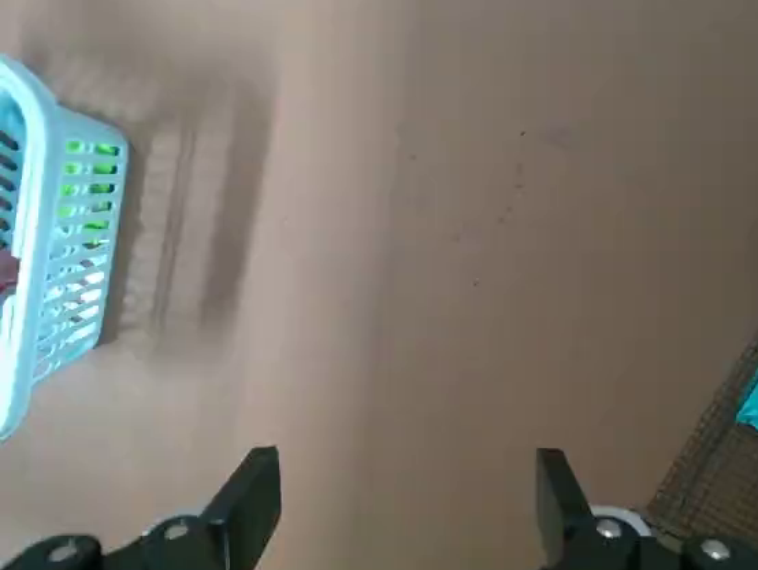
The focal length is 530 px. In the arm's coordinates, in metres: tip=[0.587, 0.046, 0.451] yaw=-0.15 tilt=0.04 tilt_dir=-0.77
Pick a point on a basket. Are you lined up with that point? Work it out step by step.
Basket: at (62, 148)
Spot straight below the gripper: (419, 268)
Error right in the picture ≈ -0.273 m
Error up in the picture ≈ 0.118 m
Picture right, in the arm's axes = (cos(yaw), sin(yaw)) = (cos(-0.15), sin(-0.15)) = (0.989, -0.149)
Picture up, in the arm's axes = (-sin(yaw), cos(yaw)) = (0.149, 0.989)
Move = error right × picture right + error up × picture up = -0.273 × (0.989, -0.149) + 0.118 × (0.149, 0.989) = (-0.252, 0.157) m
Target = tip + move = (0.587, 0.046) + (-0.252, 0.157) = (0.335, 0.203) m
Distance to move = √((-0.252)² + 0.157²) = 0.297 m
Lined up (within 0.02 m)? 0.297 ≥ 0.02, so no
